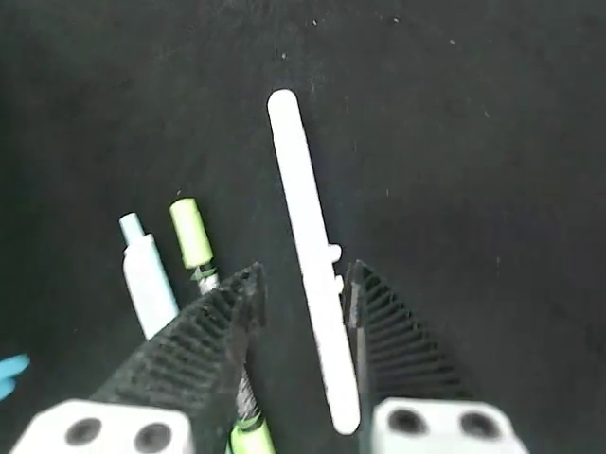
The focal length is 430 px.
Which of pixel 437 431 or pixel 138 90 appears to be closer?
pixel 437 431

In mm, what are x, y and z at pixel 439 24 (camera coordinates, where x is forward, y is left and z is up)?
(169, -56, 79)

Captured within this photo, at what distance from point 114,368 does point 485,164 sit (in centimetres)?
18.0

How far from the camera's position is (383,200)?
0.18 m

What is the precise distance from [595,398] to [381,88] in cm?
17.4

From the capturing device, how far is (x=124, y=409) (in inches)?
3.05

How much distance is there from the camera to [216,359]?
0.313 feet

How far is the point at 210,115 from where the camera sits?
0.17 metres

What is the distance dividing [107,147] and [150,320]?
71 millimetres

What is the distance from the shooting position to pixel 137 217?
0.580 ft

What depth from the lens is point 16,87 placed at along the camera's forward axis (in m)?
0.17

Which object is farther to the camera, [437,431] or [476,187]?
[476,187]

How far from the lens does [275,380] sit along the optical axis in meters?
0.19

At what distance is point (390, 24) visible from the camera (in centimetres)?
16.9

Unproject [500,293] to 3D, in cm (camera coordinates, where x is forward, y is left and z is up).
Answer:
(18.8, -8.8, -3.0)

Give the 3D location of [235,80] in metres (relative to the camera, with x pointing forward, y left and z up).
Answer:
(0.169, 0.025, 0.057)

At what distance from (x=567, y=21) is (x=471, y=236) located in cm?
9.4

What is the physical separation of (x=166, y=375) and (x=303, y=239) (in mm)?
90

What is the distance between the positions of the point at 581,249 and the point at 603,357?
5.4 centimetres

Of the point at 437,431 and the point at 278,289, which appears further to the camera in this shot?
the point at 278,289

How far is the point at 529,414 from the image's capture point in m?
0.20
